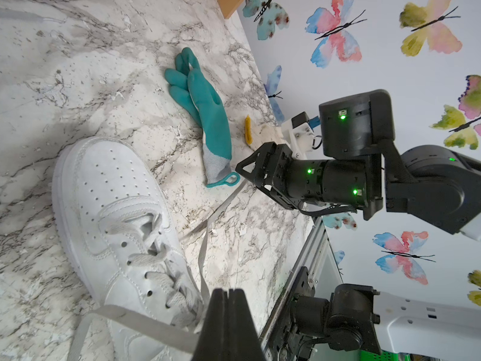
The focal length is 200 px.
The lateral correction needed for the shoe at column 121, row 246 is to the left.
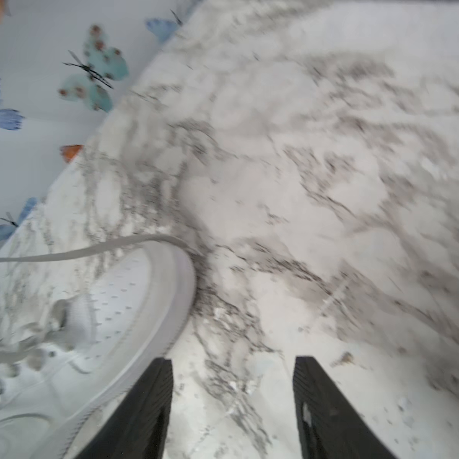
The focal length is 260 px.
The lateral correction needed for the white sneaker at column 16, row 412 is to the left.
